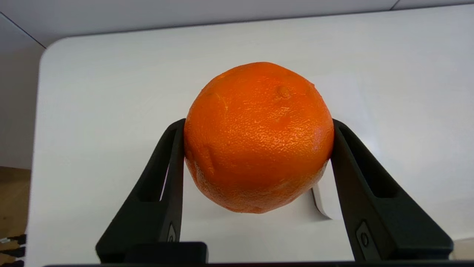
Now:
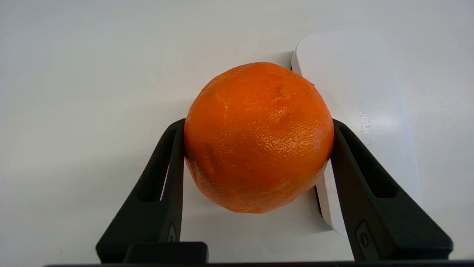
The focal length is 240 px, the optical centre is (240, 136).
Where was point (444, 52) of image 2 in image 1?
[406, 89]
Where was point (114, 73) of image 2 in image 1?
[168, 104]
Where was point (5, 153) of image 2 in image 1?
[93, 157]
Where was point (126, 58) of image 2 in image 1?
[176, 94]
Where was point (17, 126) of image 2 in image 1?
[102, 139]
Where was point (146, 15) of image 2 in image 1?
[191, 65]
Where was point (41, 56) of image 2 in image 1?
[121, 93]
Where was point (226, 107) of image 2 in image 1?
moved
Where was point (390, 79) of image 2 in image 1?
[360, 106]
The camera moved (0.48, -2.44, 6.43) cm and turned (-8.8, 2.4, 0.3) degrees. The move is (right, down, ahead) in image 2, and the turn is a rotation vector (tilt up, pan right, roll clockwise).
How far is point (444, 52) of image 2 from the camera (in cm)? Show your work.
In image 1: (406, 89)
Lens distortion: small
Without the rotation = (406, 89) rotated by (8.8, -2.4, -0.3) degrees = (398, 50)
Parallax in x = 398 − 444 = -46 px
Pixels from centre = 398 − 240 = 158 px
Depth = (focal length × move right − pixels from centre × move ahead) / parallax = (240 × 0.48 − 158 × 6.43) / (-46) = (115.2 − 1015.94) / (-46) = -900.74 / (-46) = 19.6 cm
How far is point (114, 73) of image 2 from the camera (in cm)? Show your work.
In image 1: (168, 104)
Lens distortion: small
Without the rotation = (168, 104) rotated by (8.8, -2.4, -0.3) degrees = (154, 65)
Parallax in x = 154 − 114 = 40 px
Pixels from centre = 154 − 240 = -86 px
Depth = (focal length × move right − pixels from centre × move ahead) / parallax = (240 × 0.48 − (-86) × 6.43) / 40 = (115.2 − (-552.98)) / 40 = 668.18 / 40 = 16.7 cm
